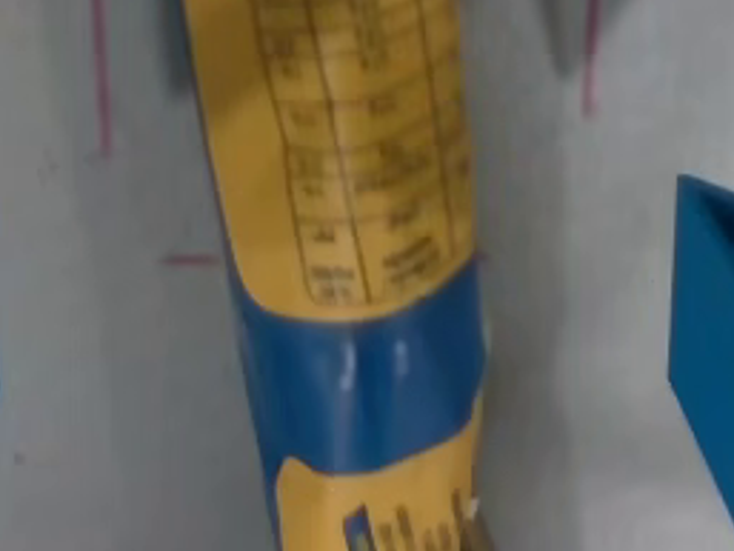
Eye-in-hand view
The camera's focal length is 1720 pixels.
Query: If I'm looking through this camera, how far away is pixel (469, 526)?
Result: I'd say 23.2 centimetres.
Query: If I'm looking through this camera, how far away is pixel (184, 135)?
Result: I'd say 23.2 centimetres.
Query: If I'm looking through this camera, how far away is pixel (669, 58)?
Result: I'd say 22.9 centimetres.
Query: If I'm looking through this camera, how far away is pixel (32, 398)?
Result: I'd say 24.9 centimetres.
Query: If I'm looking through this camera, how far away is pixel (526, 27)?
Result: I'd say 22.7 centimetres.
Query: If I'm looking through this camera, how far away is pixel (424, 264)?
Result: I'd say 20.6 centimetres.
